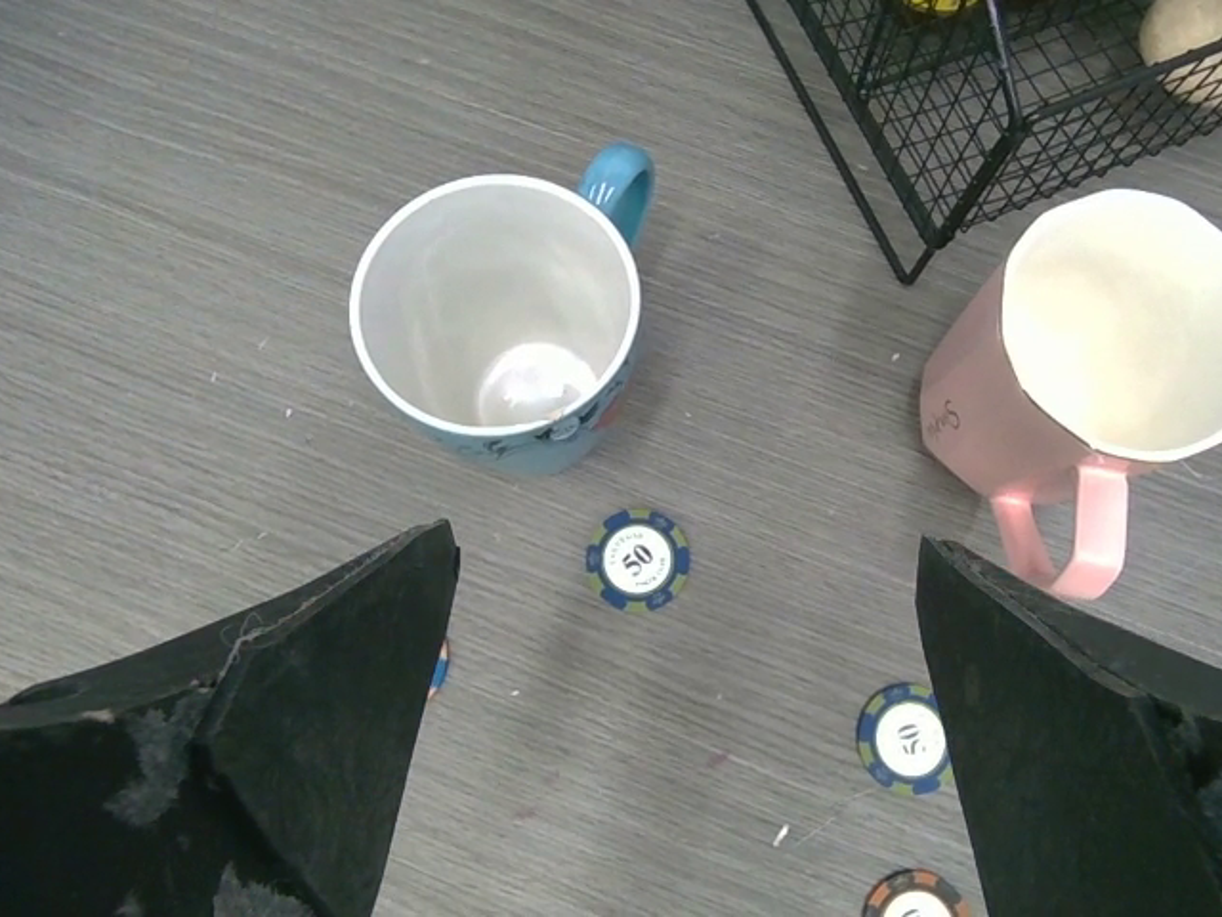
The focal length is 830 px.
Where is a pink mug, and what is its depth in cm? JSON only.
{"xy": [1100, 362], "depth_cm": 25.8}
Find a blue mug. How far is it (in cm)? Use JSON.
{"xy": [493, 287], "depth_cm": 29.2}
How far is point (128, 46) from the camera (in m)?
0.366
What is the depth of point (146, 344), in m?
0.333
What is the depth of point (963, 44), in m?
0.364
